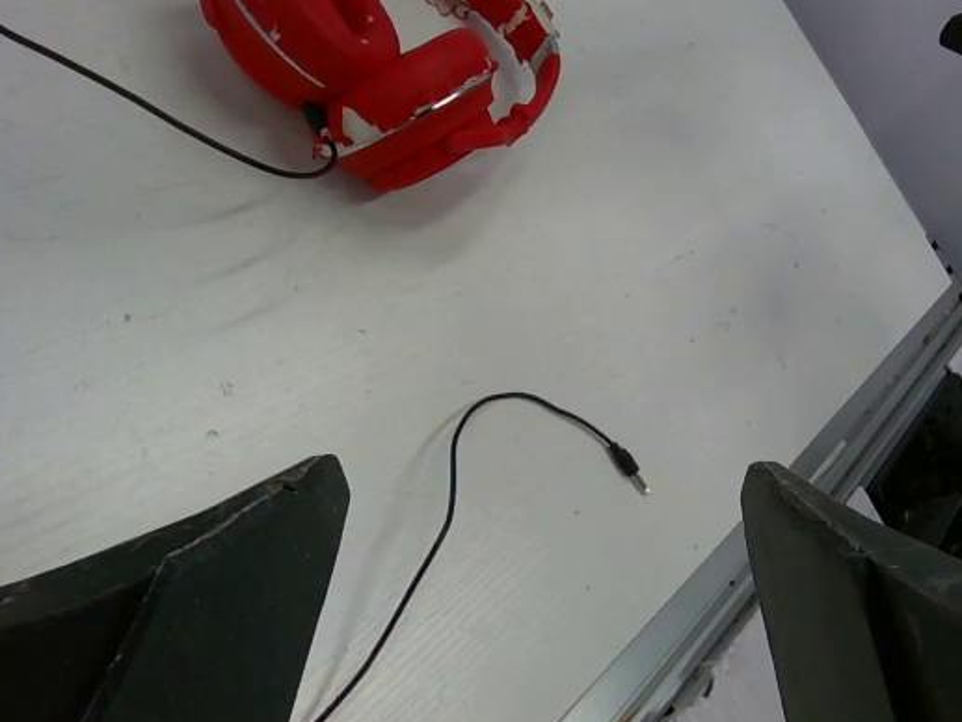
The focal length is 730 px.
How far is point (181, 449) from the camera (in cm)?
28.0
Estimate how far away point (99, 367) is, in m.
0.273
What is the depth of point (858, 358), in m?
0.576
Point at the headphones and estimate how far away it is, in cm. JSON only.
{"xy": [296, 15], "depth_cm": 28.2}
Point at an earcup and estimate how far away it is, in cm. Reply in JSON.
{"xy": [391, 125], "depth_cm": 31.0}
